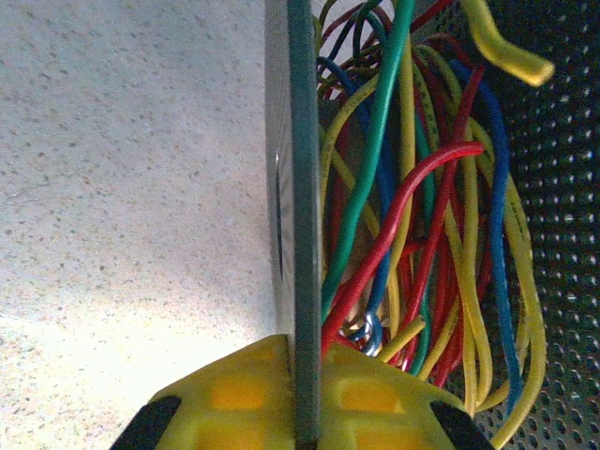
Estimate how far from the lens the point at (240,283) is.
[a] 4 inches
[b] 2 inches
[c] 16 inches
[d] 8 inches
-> [c] 16 inches
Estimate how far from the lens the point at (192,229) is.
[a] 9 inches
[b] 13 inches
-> [b] 13 inches
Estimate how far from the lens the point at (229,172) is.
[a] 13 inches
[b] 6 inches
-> [a] 13 inches
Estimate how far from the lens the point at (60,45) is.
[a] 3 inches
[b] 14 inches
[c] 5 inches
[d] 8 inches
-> [d] 8 inches
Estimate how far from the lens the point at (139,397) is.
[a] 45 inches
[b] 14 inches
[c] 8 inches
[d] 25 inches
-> [b] 14 inches
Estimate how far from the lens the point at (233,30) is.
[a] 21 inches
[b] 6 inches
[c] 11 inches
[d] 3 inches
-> [c] 11 inches
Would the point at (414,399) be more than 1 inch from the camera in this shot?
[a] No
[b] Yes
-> [b] Yes
